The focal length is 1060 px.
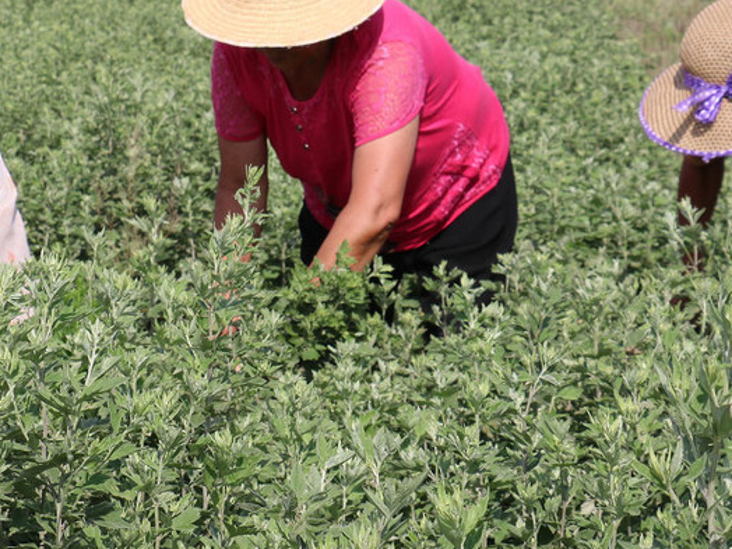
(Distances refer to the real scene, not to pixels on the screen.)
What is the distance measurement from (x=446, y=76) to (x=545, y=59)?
4.52 m

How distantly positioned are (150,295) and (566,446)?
1.46 metres

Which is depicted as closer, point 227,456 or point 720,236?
point 227,456

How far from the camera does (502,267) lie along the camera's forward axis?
3.22 metres

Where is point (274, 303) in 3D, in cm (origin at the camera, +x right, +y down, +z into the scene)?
(-31, 10, 353)

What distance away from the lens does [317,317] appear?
3221mm

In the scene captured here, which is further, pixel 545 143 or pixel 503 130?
pixel 545 143

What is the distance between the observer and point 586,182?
15.3ft

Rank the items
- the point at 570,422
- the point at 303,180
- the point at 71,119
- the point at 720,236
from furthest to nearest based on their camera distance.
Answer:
the point at 71,119 > the point at 303,180 > the point at 720,236 > the point at 570,422

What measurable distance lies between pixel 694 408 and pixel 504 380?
0.93 metres

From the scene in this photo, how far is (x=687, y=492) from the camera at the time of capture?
215cm

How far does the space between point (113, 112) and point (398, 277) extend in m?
2.19

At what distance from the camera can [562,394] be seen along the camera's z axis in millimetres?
2310

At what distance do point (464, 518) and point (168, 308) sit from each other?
1.00 meters

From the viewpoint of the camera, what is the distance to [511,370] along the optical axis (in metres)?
2.28

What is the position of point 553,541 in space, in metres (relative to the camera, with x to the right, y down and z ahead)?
(0.39, 0.55, 2.24)

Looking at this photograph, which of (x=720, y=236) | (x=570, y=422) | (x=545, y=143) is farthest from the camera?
(x=545, y=143)

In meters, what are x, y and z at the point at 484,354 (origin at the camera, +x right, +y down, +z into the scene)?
(0.26, 0.18, 2.41)

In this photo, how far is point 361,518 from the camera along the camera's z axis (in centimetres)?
172

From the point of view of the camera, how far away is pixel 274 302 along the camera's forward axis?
142 inches

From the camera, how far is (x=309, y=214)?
4.15 metres

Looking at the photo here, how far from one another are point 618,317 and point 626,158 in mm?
2809

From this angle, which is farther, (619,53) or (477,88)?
(619,53)
